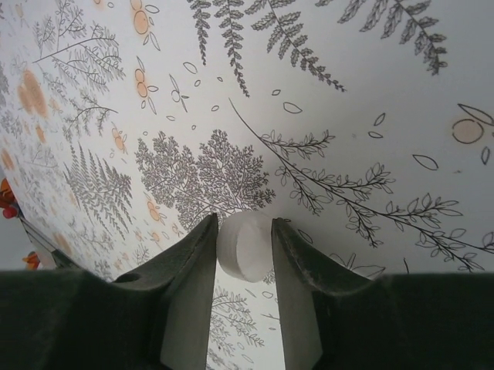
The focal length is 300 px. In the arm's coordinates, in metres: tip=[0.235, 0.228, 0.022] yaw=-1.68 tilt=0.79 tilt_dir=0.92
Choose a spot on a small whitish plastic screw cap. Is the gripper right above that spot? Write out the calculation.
Small whitish plastic screw cap: at (244, 253)
Where the gripper would land: (244, 222)
Gap right in the picture: about 0.008 m
Gap up in the picture: about -0.009 m
Picture right, in the arm's axes = (cos(yaw), sin(yaw)) = (cos(-1.68), sin(-1.68)) = (-0.109, -0.994)
Picture up, in the arm's axes = (-sin(yaw), cos(yaw)) = (0.994, -0.109)
Move = gap right * picture right + gap up * picture up = 0.008 * (-0.109, -0.994) + (-0.009) * (0.994, -0.109) = (-0.010, -0.007) m
Target = tip + move = (0.235, 0.228) + (-0.010, -0.007) = (0.225, 0.221) m
Distance to move = sqrt((-0.010)^2 + (-0.007)^2) = 0.012 m
Lined up (within 0.02 m)? 0.012 < 0.02, so yes
